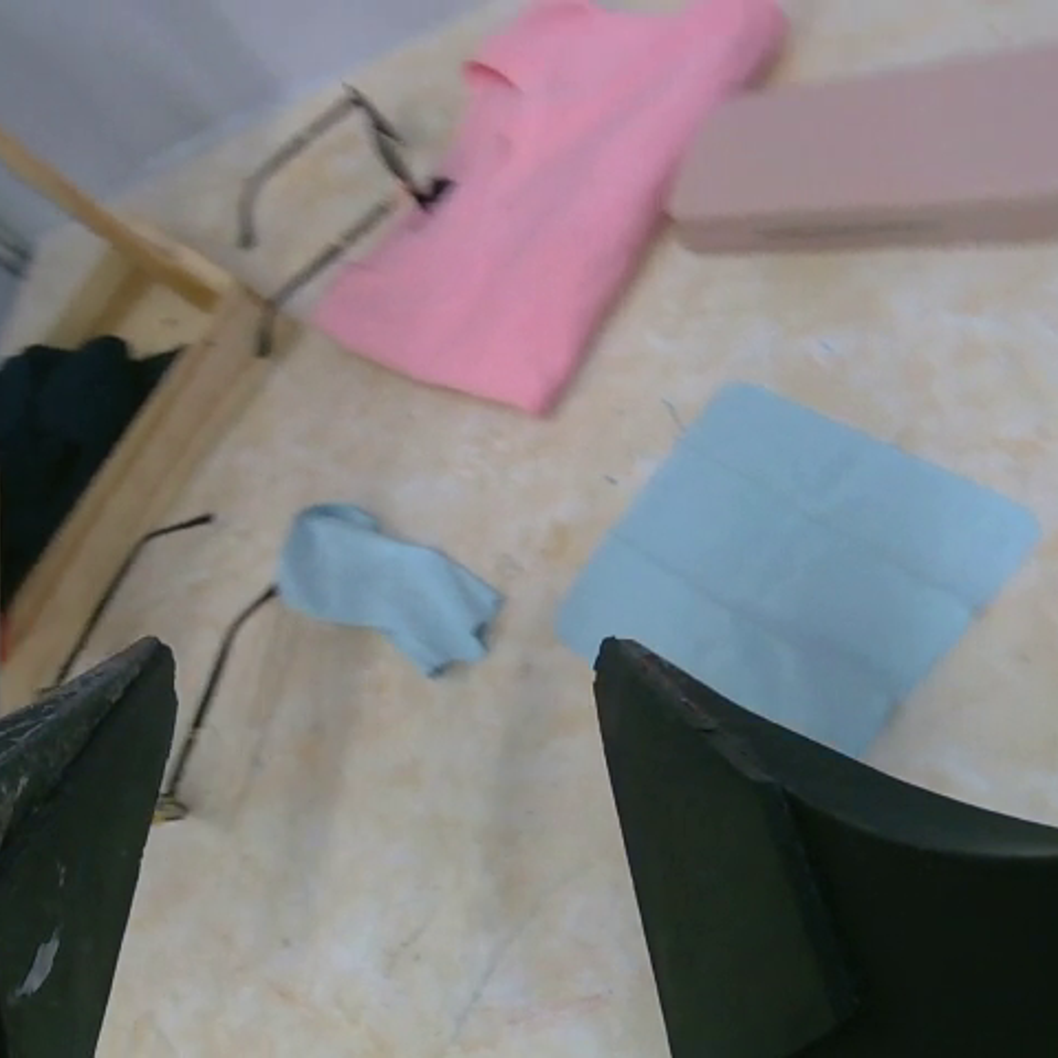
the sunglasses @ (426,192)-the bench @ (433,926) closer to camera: The bench
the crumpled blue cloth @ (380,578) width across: 48 millimeters
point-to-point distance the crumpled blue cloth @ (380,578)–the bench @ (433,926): 164 millimeters
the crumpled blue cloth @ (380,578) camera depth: 439 millimeters
